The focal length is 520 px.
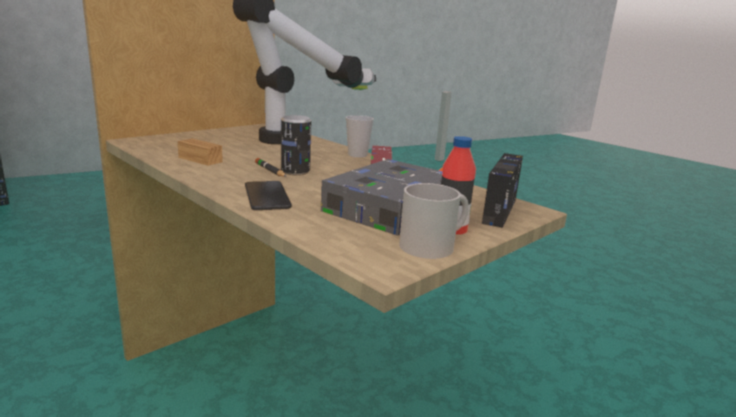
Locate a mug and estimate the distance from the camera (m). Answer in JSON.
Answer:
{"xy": [430, 220], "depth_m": 0.760}

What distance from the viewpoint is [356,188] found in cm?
88.9

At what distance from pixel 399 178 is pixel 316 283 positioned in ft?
3.952

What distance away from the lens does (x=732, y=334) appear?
75.03 inches

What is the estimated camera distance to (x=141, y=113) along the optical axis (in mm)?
1379

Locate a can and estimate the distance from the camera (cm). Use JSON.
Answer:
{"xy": [295, 145], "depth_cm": 111.6}

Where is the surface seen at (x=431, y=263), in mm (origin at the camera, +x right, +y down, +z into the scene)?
(94, 81, 766)

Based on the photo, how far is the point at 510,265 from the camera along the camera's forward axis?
7.707 feet

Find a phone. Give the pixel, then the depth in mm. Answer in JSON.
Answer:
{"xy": [267, 195], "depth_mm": 980}

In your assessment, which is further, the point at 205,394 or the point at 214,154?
the point at 205,394

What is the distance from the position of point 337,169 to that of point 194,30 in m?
0.599

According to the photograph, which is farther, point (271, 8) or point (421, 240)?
point (271, 8)

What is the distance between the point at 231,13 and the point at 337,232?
0.920 m

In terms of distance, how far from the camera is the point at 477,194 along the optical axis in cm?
109.6

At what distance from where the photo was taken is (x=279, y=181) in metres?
1.070

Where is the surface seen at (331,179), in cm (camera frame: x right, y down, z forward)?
(-6.6, -5.2, 92.8)

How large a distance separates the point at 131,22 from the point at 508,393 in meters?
1.439

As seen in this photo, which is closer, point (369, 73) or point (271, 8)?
point (271, 8)

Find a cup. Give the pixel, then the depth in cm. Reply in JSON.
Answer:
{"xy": [358, 135], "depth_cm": 129.9}

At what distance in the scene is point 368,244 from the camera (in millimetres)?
817

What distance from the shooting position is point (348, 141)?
1.322m
